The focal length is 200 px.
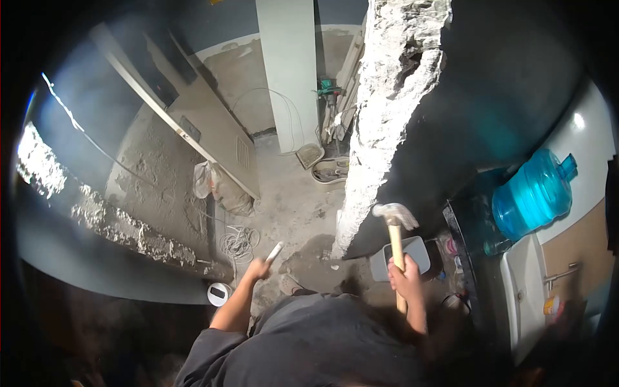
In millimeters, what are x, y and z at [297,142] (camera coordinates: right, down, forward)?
(-220, -612, 1862)

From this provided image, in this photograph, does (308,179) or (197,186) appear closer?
(197,186)

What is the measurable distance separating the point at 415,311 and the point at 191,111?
1.417 metres

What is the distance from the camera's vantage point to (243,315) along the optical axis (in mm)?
433

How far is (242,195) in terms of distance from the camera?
1.546 m

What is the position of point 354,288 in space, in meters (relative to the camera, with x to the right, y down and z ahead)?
(0.260, 0.627, 1.388)

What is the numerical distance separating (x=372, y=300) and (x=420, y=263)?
52.6 centimetres

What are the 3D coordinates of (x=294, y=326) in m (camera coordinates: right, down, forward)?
(-0.041, 0.198, 0.278)

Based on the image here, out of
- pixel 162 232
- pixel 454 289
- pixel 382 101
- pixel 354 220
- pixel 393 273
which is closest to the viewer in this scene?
pixel 382 101

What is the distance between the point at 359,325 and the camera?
30.6cm

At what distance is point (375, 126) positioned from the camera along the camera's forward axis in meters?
0.342

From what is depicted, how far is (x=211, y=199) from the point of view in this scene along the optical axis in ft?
5.695

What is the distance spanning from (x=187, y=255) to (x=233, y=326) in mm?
725

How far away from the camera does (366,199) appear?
563 mm

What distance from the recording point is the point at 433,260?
139.0cm

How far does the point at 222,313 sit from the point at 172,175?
1144mm

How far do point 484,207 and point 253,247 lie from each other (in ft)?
5.446

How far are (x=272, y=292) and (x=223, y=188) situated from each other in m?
0.873

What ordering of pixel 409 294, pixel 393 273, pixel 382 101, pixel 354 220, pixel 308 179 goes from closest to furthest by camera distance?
pixel 382 101, pixel 409 294, pixel 393 273, pixel 354 220, pixel 308 179

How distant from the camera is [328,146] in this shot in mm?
2076

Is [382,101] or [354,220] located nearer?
[382,101]

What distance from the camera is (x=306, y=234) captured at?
1.600 meters
